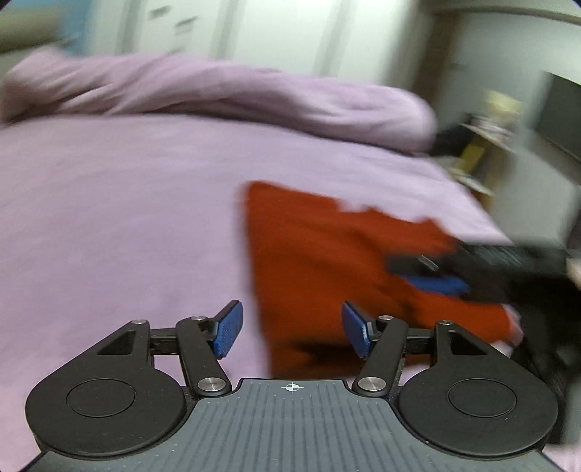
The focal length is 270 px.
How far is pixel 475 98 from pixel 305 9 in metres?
1.88

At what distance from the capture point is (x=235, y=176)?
460 mm

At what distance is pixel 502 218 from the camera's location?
1784mm

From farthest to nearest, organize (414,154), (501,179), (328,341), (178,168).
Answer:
(501,179), (414,154), (178,168), (328,341)

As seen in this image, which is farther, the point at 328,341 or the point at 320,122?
the point at 320,122

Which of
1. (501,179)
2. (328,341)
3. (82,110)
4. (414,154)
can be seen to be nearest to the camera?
(328,341)

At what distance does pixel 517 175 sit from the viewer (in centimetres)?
159.4

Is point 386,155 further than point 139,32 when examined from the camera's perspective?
No

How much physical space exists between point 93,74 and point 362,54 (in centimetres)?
192.7

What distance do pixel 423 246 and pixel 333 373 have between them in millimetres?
261

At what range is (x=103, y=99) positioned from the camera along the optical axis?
0.61 m

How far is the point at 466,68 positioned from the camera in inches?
82.64

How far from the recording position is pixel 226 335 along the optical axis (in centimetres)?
10.3

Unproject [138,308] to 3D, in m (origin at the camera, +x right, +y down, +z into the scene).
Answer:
(-0.141, 0.061, 0.219)

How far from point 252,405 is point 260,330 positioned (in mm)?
186

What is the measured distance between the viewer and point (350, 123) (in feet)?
2.58

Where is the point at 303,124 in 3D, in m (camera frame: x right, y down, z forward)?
(0.037, -0.350, 0.767)

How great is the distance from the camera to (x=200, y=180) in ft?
1.39

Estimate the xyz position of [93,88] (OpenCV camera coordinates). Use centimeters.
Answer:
(-63.0, -49.0, 59.6)

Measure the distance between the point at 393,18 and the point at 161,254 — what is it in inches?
94.23

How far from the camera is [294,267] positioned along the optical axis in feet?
0.94

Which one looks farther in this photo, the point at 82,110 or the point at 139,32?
the point at 139,32

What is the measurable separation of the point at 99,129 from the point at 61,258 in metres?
0.51
